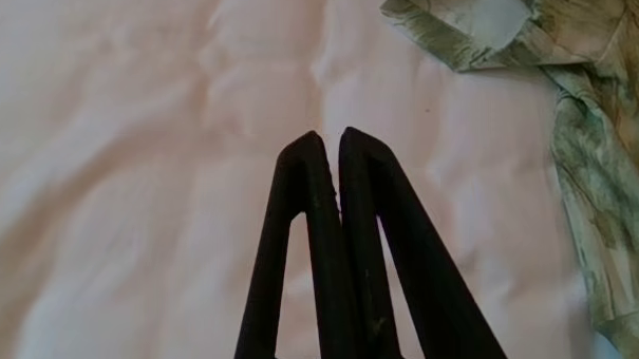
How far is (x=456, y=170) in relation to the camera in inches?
14.02

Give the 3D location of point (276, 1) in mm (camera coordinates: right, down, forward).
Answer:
(-27, -107, 411)

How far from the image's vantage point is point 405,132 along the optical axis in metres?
0.37

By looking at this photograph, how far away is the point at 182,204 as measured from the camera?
334 mm

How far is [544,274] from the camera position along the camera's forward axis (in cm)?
32.8

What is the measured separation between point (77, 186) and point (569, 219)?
24.2 cm

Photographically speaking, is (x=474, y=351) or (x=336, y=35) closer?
(x=474, y=351)

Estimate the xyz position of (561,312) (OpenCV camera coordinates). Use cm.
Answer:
(11.0, 6.1, 31.9)

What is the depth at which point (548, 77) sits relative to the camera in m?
0.39

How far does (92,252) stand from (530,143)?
0.23m

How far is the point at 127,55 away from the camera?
0.38 m

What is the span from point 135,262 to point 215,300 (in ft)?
0.14

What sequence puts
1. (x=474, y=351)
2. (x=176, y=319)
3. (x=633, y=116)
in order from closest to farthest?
(x=474, y=351), (x=176, y=319), (x=633, y=116)

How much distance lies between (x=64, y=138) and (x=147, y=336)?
0.12m

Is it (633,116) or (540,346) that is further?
(633,116)

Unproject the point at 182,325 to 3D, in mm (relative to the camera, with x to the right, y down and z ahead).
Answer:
(-62, 66, 305)

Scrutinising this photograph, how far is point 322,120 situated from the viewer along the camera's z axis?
36.8 centimetres

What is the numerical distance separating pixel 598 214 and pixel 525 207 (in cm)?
3.3

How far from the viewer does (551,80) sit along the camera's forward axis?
0.39 meters

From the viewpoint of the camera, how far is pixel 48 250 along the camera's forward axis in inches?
12.38

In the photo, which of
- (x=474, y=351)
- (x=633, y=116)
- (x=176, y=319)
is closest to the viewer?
(x=474, y=351)

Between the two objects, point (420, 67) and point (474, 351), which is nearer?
point (474, 351)

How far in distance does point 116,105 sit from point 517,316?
227 mm
